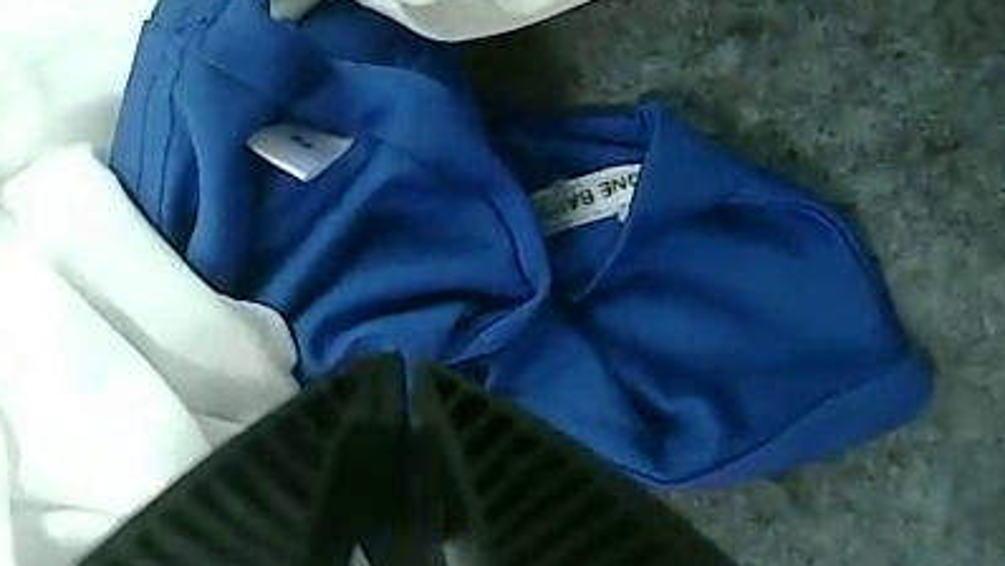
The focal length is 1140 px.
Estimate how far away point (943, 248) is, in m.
0.24
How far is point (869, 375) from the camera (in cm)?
23.3
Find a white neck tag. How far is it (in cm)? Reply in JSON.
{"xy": [301, 152], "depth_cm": 20.6}
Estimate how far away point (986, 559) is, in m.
0.25
